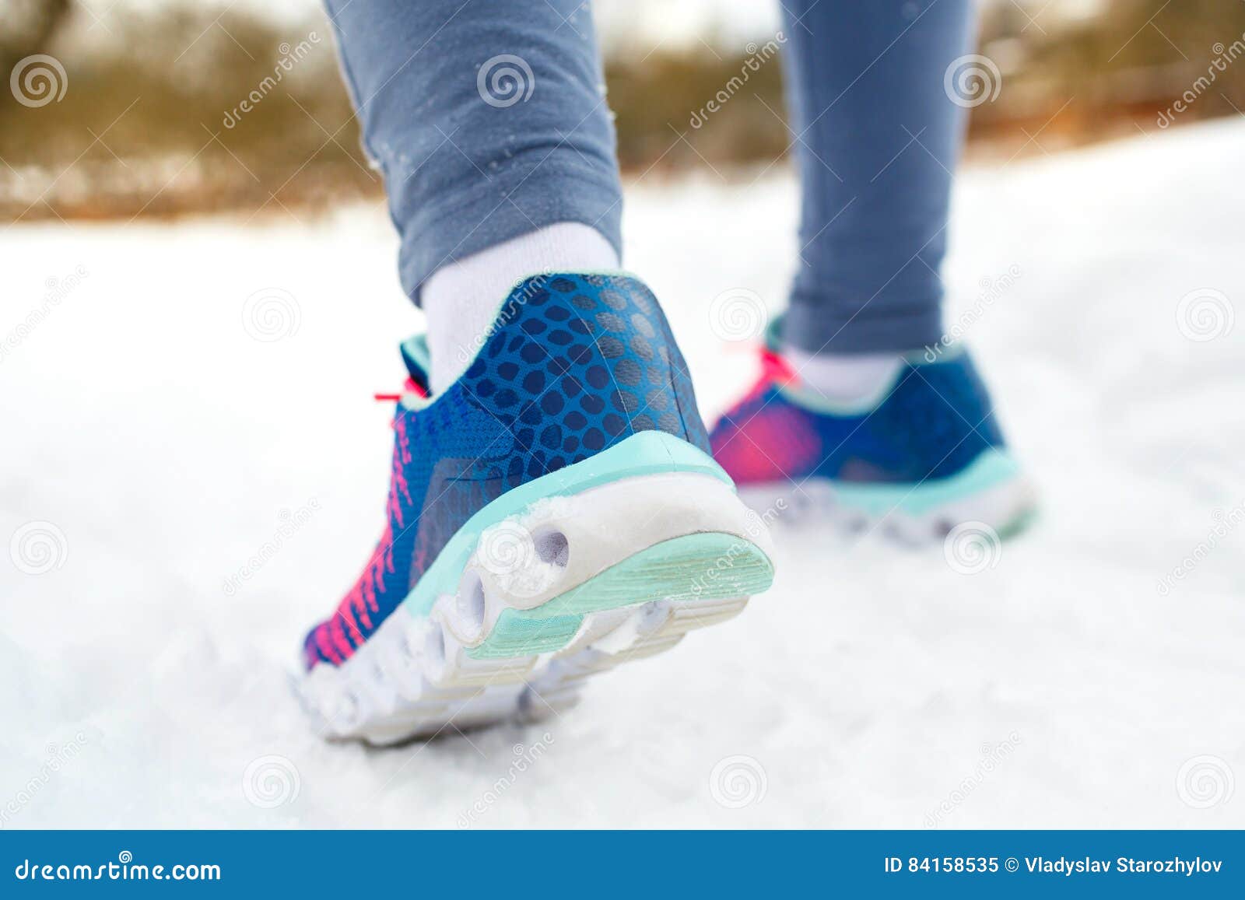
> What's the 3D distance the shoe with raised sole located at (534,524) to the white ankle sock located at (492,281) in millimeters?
103mm
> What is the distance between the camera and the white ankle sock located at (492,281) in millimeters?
496mm
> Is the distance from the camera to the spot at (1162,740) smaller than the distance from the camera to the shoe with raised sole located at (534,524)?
no
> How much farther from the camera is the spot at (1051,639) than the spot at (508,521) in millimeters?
211mm
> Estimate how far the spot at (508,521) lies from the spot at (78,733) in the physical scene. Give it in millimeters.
211mm
